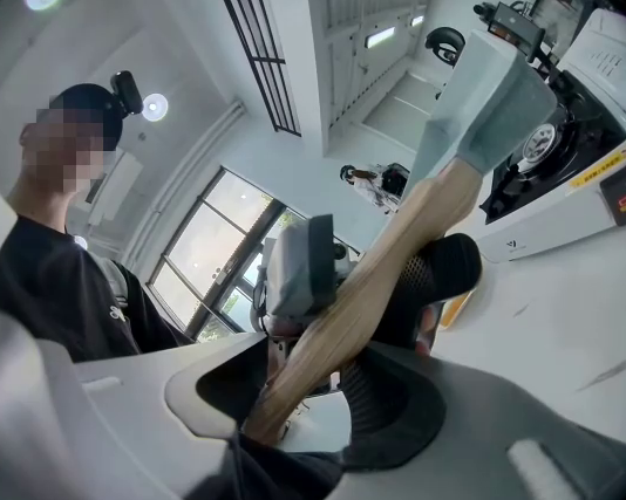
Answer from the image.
1. How far apart, point to point, are the handle at (373, 281) and the spot at (235, 141)? Reply in plain English.
The distance separating the handle at (373, 281) and the spot at (235, 141) is roughly 4.45 m.
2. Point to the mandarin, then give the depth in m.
This image doesn't seem to have a mandarin in it.
3. Depth of the spot at (236, 112) from the viewer? Reply in plain English.
The camera sees the spot at (236, 112) at a depth of 3.10 m.
4. Say whether the spot at (312, 109) is located less than 1.6 m from the camera that shot this.
nope
